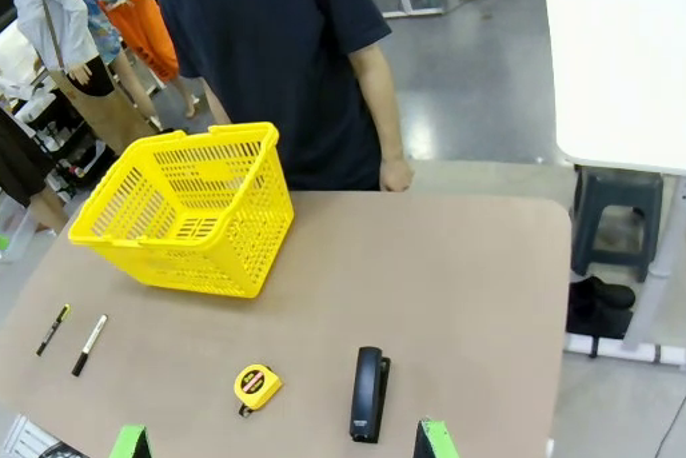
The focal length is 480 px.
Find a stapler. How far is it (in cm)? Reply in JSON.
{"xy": [369, 393], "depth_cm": 57.5}
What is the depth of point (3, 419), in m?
2.221
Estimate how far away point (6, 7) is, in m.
3.516
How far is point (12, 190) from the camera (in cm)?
220.3
